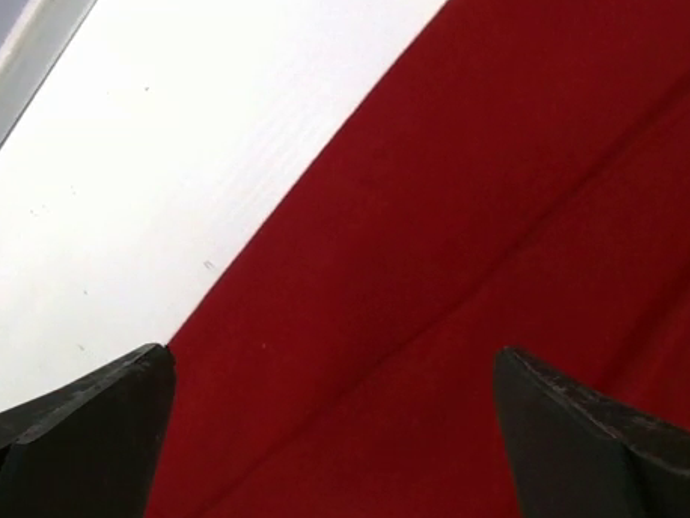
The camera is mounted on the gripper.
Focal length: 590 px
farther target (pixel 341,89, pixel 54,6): pixel 54,6
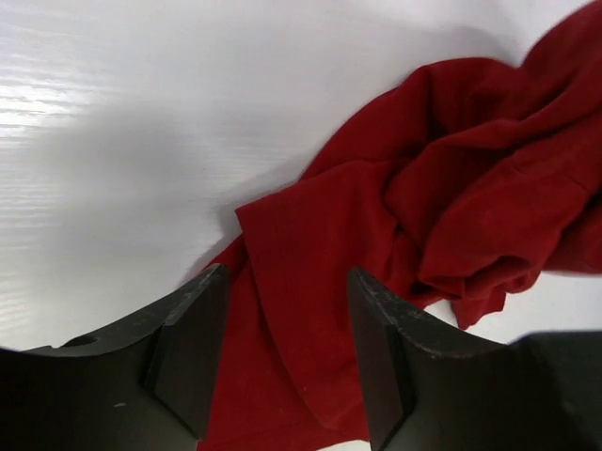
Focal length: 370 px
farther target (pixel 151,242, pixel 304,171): pixel 304,171
